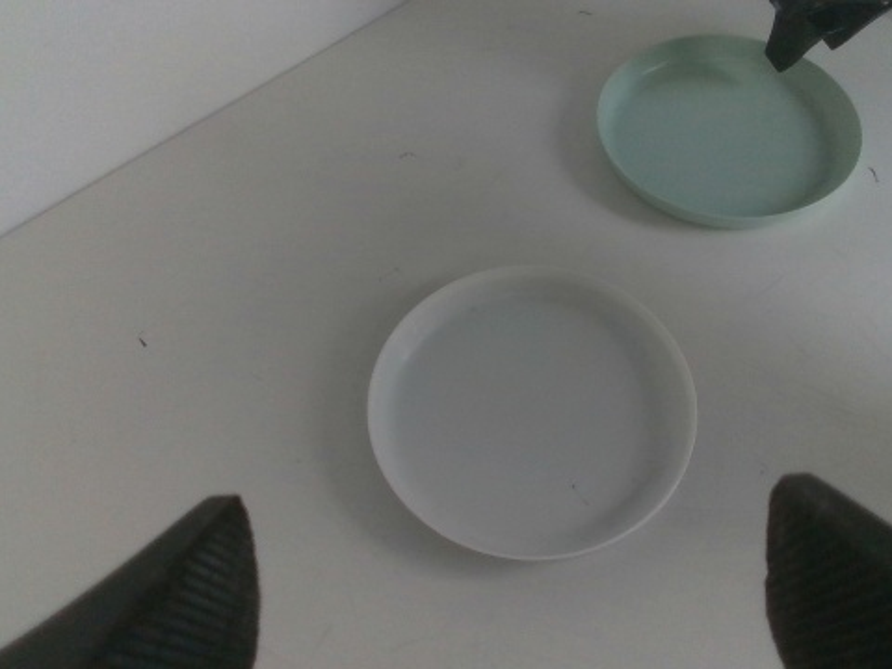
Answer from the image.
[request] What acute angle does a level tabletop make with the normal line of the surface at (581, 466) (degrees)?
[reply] Around 88°.
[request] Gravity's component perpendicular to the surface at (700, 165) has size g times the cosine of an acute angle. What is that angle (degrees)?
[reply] Around 3°.
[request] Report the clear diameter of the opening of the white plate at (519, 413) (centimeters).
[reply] Around 19 cm.
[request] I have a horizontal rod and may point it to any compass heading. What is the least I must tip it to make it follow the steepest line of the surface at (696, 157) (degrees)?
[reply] Around 0°.
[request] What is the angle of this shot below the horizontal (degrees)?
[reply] Around 53°.
